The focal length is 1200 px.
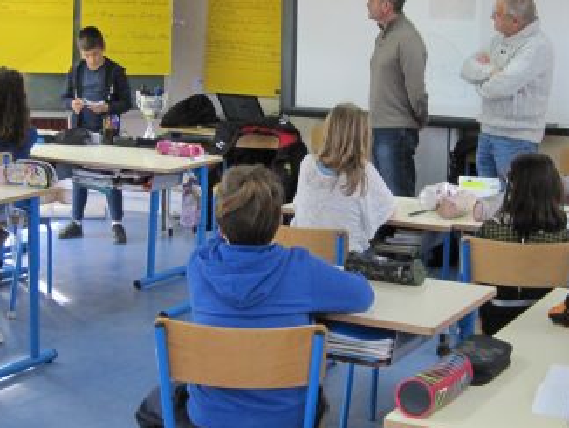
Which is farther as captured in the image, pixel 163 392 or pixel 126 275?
pixel 126 275

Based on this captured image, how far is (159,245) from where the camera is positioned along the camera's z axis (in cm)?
729

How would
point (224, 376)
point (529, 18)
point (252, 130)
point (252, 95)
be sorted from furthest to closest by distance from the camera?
point (252, 95) → point (252, 130) → point (529, 18) → point (224, 376)

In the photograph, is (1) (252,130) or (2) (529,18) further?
(1) (252,130)

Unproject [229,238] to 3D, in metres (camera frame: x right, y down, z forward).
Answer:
(-0.14, 0.06, 3.07)

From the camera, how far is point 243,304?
300cm

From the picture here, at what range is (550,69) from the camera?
598 centimetres

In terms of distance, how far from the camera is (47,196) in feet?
17.1

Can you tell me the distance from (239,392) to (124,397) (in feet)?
5.65

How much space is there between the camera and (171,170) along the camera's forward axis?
18.9ft

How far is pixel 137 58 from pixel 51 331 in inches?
138

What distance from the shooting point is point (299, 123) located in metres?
8.40

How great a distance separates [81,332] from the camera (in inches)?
216

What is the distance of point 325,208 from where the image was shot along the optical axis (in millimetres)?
4435

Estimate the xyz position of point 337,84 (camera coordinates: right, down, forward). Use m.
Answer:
(0.36, -0.87, 8.02)

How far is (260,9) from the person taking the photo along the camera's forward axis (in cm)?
853

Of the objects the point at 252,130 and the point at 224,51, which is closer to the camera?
the point at 252,130

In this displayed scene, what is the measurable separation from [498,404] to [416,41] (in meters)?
3.86

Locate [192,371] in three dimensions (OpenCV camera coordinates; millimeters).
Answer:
(-217, 372, 2850)

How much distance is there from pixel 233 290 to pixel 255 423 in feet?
1.11

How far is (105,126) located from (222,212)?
3.66 meters

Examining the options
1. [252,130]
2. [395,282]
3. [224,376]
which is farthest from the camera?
[252,130]

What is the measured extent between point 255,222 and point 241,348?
375 millimetres
